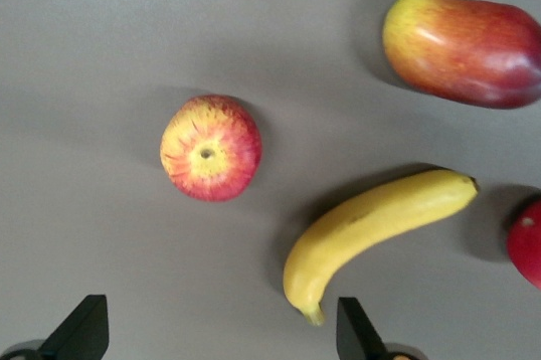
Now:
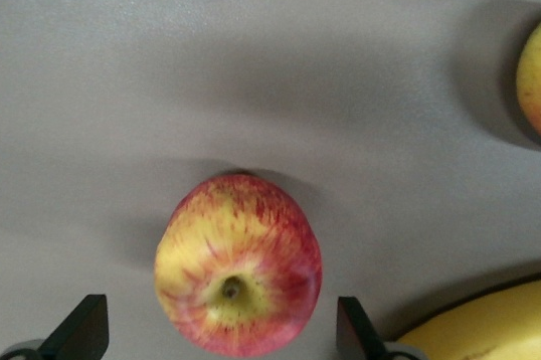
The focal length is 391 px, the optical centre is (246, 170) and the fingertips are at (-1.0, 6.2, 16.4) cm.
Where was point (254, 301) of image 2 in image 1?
[219, 161]
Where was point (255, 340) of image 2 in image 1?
[220, 186]
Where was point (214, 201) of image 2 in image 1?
[198, 103]
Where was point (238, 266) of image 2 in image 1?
[210, 137]
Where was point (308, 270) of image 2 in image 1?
[251, 143]
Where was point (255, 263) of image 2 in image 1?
[220, 137]
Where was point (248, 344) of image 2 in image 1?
[215, 189]
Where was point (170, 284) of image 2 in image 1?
[170, 148]
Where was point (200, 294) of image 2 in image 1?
[188, 155]
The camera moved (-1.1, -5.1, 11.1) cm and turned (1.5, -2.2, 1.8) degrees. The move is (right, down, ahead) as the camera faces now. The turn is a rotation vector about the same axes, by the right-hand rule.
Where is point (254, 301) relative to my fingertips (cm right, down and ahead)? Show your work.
Match in image 1: (219, 161)
Lens distortion: small
Without the rotation = (219, 161) rotated by (-1.5, 2.2, -1.8) degrees = (234, 172)
Parallax in y = 172 − 301 = -129 px
Pixels from centre = 172 − 170 = 2 px
Depth = (focal length × move down − pixels from centre × move ahead) ÷ parallax = (391 × (-5.1) − 2 × 11.1) ÷ (-129) = (-1994.1 − 22.2) ÷ (-129) = -2016.3 ÷ (-129) = 15.6 cm
Right of the camera = (x − centre x) × depth ÷ focal length = (254 − 246) × 15.6 ÷ 391 = 0.3 cm
Down from the camera = (y − centre y) × depth ÷ focal length = (301 − 170) × 15.6 ÷ 391 = 5.2 cm
Offset = (right, down, depth) − fingertips = (0.3, 5.2, 15.6) − (-1.0, 6.2, 16.4) = (1.3, -1.0, -0.8) cm
Would closing now pinch that exact spot? maybe
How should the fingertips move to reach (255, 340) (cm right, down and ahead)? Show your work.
Match in image 1: (220, 186)
Lens distortion: small
Without the rotation = (220, 186) rotated by (-1.5, 2.2, -1.8) degrees = (236, 197)
Parallax in y = 197 − 340 = -143 px
Pixels from centre = 197 − 170 = 27 px
Depth = (focal length × move down − pixels from centre × move ahead) ÷ parallax = (391 × (-5.1) − 27 × 11.1) ÷ (-143) = (-1994.1 − 299.7) ÷ (-143) = -2293.8 ÷ (-143) = 16.0 cm
Right of the camera = (x − centre x) × depth ÷ focal length = (255 − 246) × 16.0 ÷ 391 = 0.4 cm
Down from the camera = (y − centre y) × depth ÷ focal length = (340 − 170) × 16.0 ÷ 391 = 7.0 cm
Offset = (right, down, depth) − fingertips = (0.4, 7.0, 16.0) − (-1.0, 6.2, 16.4) = (1.4, 0.8, -0.4) cm
Would closing now pinch that exact spot? yes
